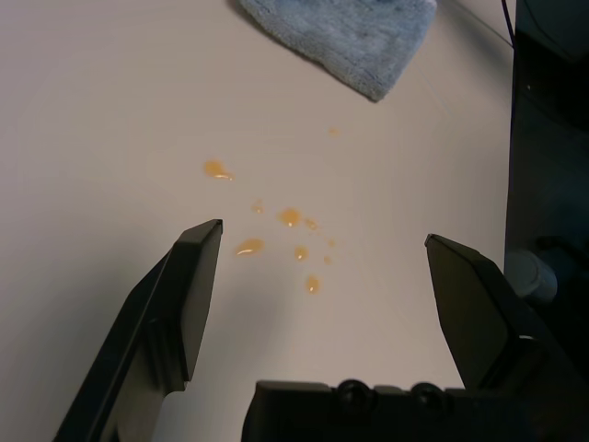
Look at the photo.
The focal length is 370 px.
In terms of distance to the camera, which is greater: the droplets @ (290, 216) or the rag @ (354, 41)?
The rag is the more distant one.
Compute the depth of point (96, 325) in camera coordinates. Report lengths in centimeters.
18.7 cm, roughly.
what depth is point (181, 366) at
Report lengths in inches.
Point (181, 366) sits about 3.4 in away.
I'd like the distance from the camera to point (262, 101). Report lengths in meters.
Maybe 0.271 m.
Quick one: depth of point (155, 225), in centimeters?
Close to 21.5 cm.
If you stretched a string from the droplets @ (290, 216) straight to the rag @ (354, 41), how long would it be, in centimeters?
I get 17.6 cm.
